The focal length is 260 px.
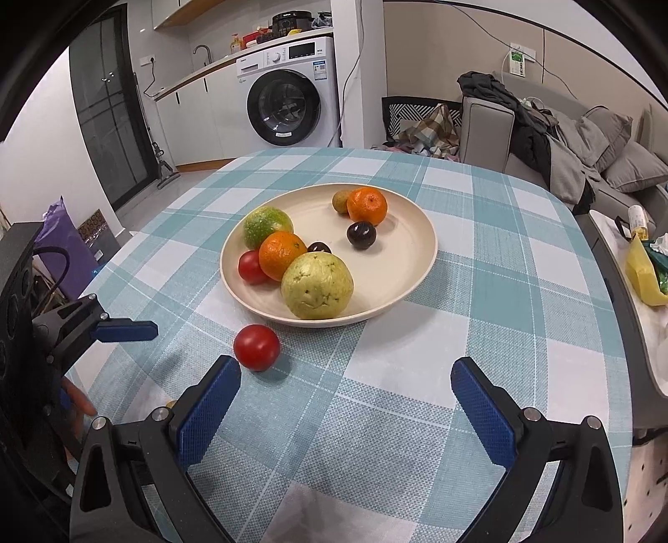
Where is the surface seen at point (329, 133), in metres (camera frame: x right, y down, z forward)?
(-0.091, -0.843, 1.206)

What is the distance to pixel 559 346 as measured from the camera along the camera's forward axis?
154 millimetres

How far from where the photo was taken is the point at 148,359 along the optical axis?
0.568 ft

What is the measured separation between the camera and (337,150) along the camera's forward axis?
1.510ft

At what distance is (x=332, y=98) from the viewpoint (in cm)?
105.3

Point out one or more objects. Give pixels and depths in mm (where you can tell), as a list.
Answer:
- cream plate [413,272]
- loose red tomato [256,348]: 151 mm
- washing machine [288,100]: 1275 mm

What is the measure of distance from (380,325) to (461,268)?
0.325 ft

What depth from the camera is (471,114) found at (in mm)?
723

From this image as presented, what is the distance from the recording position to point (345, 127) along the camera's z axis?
1.186 meters

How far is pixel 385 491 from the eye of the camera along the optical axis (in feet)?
0.359

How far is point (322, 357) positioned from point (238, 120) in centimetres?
182.9

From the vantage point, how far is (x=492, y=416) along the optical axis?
70 millimetres

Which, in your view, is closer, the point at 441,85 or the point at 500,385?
the point at 500,385

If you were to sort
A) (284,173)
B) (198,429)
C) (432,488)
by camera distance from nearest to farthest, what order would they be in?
(198,429) → (432,488) → (284,173)

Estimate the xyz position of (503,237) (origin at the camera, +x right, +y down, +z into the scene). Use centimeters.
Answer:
(18.0, -5.8, 24.9)

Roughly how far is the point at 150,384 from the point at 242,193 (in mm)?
311

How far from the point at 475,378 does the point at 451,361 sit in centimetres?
7.9

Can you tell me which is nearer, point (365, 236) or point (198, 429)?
point (198, 429)
